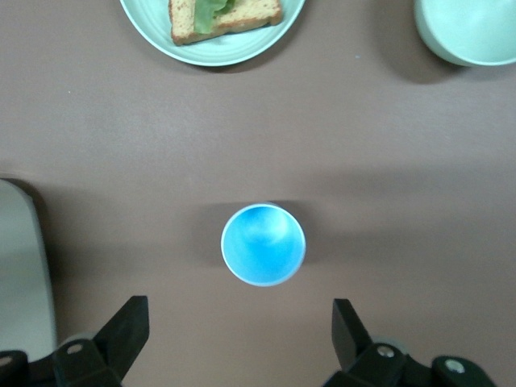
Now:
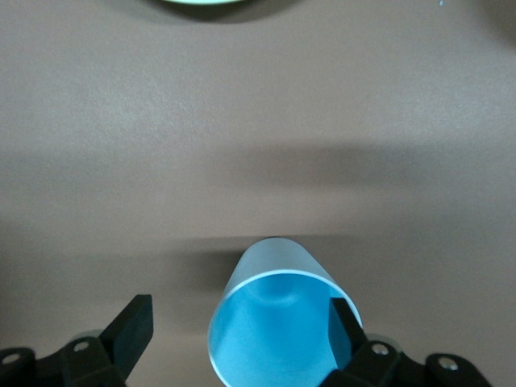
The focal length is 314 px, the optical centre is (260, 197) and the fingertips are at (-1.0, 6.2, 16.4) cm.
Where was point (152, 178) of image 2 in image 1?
[187, 166]
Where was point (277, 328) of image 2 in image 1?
[265, 257]
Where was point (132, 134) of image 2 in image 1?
[175, 139]
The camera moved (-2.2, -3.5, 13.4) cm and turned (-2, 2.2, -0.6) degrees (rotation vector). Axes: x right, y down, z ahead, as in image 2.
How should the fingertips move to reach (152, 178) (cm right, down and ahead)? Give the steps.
Match in image 1: (187, 166)
Lens distortion: small
Corrected for the turn = (187, 166) rotated by (2, -2.2, 0.6) degrees = (174, 154)
Disparity in y = 154 - 178 = -24 px
Pixels from centre = 154 - 197 = -43 px
Depth = (focal length * move down - pixels from centre * move ahead) / disparity = (314 * (-3.5) - (-43) * 13.4) / (-24) = (-1099 - (-576.2)) / (-24) = -522.8 / (-24) = 21.8 cm
Right of the camera = (x - centre x) * depth / focal length = (152 - 260) * 21.8 / 314 = -7.5 cm
Down from the camera = (y - centre y) * depth / focal length = (178 - 197) * 21.8 / 314 = -1.3 cm
Offset = (right, down, depth) - fingertips = (-7.5, -1.3, 21.8) - (-1.0, 6.2, 16.4) = (-6.5, -7.5, 5.4) cm
Would closing now pinch that exact spot? no
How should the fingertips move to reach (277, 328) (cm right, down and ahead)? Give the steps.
Match in image 1: (265, 257)
Lens distortion: small
Corrected for the turn = (265, 257) rotated by (2, -2.2, 0.6) degrees = (252, 246)
Disparity in y = 246 - 328 = -82 px
Pixels from centre = 246 - 197 = 49 px
Depth = (focal length * move down - pixels from centre * move ahead) / disparity = (314 * (-3.5) - 49 * 13.4) / (-82) = (-1099 - 656.6) / (-82) = -1755.6 / (-82) = 21.4 cm
Right of the camera = (x - centre x) * depth / focal length = (277 - 260) * 21.4 / 314 = 1.2 cm
Down from the camera = (y - centre y) * depth / focal length = (328 - 197) * 21.4 / 314 = 8.9 cm
Offset = (right, down, depth) - fingertips = (1.2, 8.9, 21.4) - (-1.0, 6.2, 16.4) = (2.2, 2.7, 5.0) cm
Would closing now pinch that exact spot? no
